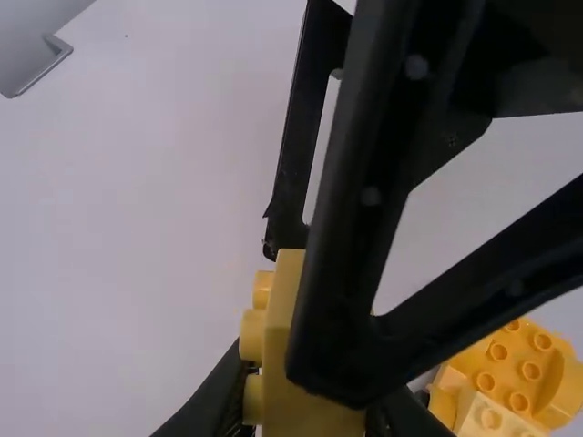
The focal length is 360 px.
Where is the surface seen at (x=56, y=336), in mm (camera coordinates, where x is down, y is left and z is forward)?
(68, 144, 209)

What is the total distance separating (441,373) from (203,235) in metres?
0.157

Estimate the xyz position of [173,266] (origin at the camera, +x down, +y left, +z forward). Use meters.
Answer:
(0.028, 0.078, 0.222)

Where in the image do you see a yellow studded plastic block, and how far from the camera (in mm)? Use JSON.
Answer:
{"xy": [305, 401], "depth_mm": 61}

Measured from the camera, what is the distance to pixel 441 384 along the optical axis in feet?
0.563

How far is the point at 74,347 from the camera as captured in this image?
20.6 cm

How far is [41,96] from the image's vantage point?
28.1cm

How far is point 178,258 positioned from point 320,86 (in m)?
0.160

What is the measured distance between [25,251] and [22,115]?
11.8cm

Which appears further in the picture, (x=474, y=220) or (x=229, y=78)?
(x=229, y=78)

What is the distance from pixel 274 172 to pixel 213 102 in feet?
0.259

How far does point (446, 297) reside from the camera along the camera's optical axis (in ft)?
0.169

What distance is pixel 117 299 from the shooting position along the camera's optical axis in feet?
0.707

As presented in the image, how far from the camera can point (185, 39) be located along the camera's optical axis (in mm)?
295

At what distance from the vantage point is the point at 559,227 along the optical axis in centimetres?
4.9

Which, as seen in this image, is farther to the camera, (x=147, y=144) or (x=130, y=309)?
(x=147, y=144)

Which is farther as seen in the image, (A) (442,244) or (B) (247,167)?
(B) (247,167)

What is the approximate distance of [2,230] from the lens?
0.237 meters
